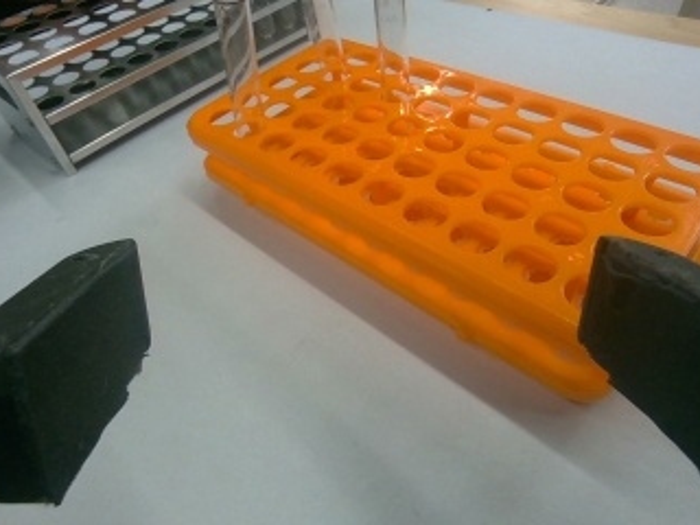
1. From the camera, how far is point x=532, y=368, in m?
0.177
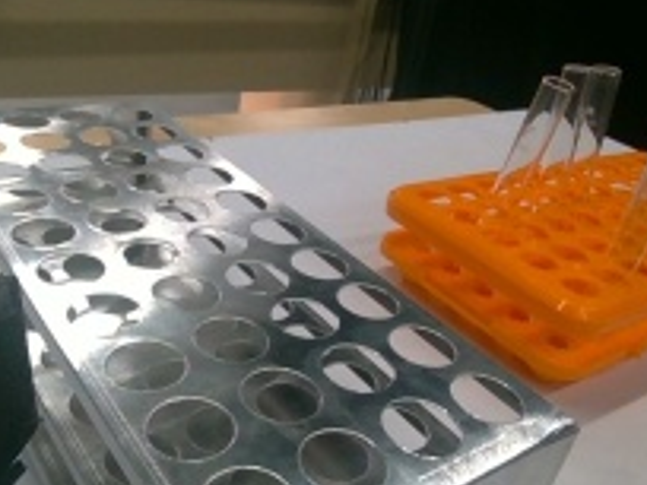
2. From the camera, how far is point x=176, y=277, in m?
0.191
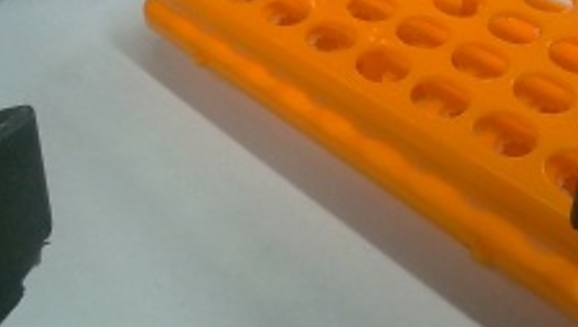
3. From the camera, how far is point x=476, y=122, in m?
0.170
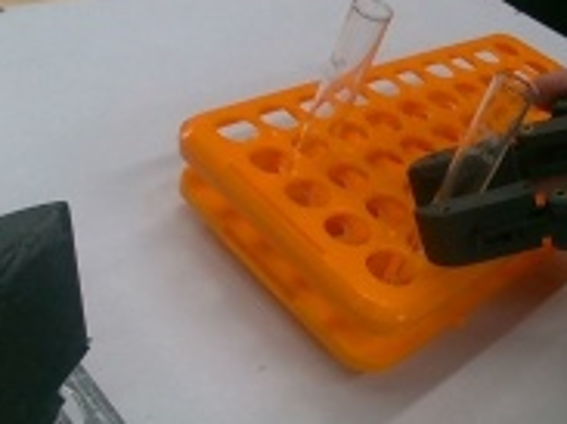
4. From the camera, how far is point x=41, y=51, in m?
0.384
